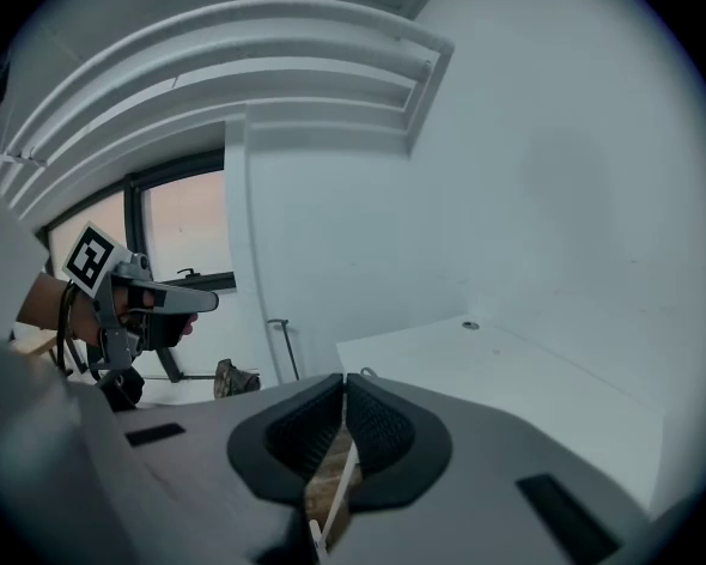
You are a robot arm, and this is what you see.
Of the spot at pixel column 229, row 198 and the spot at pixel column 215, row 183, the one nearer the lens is the spot at pixel column 229, row 198.
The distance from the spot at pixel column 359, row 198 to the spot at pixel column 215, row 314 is 1.309 m.
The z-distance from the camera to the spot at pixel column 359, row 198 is 0.982 m.
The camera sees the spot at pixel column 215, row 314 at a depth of 1.153 m.
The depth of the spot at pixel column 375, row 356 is 0.521 m.
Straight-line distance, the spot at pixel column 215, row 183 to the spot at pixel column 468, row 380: 1.640 m.
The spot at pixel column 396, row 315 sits 1.214 m from the camera.
